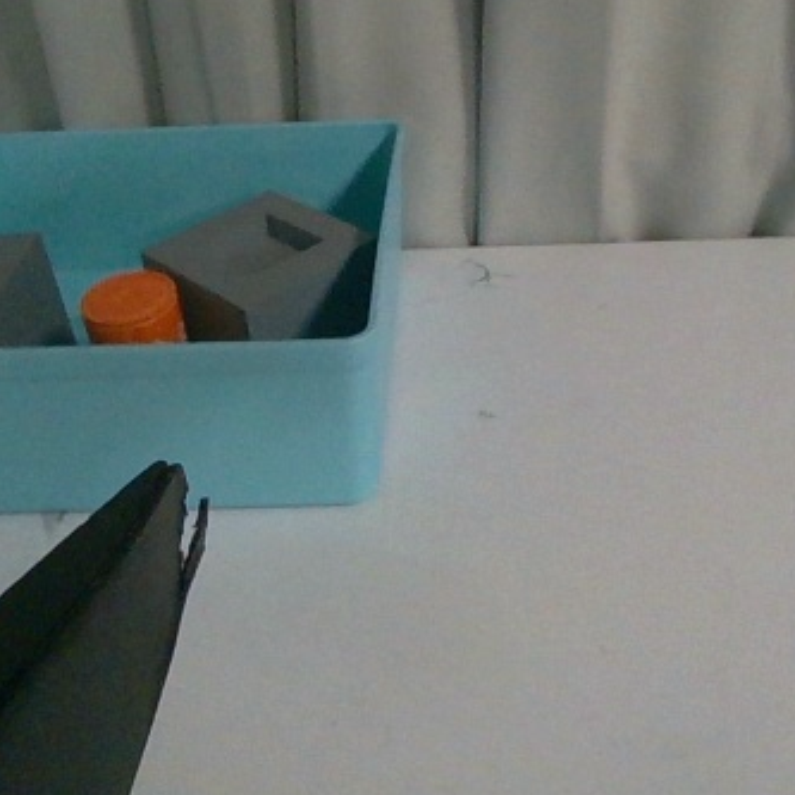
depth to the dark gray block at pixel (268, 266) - 488 millimetres.
